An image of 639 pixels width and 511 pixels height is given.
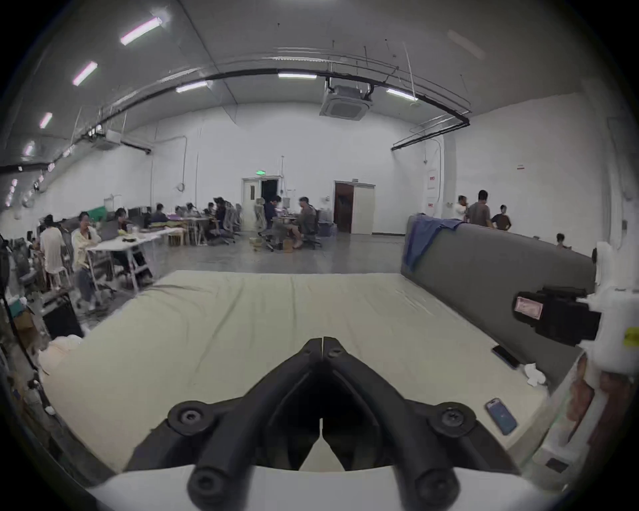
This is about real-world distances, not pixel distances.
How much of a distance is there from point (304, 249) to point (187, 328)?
4.023 m

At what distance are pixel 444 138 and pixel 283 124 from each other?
652.4 cm

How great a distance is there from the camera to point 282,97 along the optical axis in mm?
5432

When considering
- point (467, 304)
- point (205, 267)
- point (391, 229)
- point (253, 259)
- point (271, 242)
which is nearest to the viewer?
point (467, 304)

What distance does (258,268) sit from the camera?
10.294ft

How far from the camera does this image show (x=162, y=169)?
5666 mm

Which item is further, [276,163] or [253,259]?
[276,163]

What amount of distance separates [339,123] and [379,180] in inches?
112.68

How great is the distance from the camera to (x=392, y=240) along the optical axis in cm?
681.1

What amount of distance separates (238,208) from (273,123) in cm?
379.2

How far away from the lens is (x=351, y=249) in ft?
16.447

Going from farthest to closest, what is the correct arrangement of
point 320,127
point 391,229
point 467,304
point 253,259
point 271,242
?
point 391,229
point 320,127
point 271,242
point 253,259
point 467,304

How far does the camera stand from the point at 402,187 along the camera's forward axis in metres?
7.343

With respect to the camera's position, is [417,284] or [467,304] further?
[417,284]

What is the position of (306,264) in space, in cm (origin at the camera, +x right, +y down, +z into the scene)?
(-24.6, 16.5, 355.0)

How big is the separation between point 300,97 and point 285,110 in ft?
2.656

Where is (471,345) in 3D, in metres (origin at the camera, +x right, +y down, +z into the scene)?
(0.688, 0.405, 0.614)

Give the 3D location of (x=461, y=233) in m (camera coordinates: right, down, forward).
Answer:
(0.808, -0.128, 0.881)

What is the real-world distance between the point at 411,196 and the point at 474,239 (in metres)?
7.856

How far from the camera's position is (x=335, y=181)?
6972mm

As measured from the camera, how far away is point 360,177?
23.111 feet

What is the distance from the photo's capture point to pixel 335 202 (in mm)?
7216

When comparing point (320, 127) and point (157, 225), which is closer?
point (157, 225)
